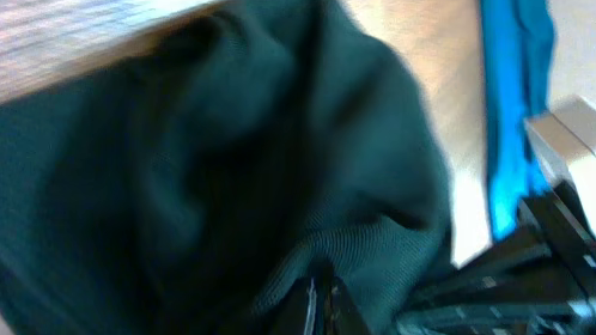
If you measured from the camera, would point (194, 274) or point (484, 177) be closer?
The closer one is point (194, 274).
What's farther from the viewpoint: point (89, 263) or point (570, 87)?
I'd go with point (570, 87).
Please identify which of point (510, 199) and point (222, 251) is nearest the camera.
Point (222, 251), it seems.
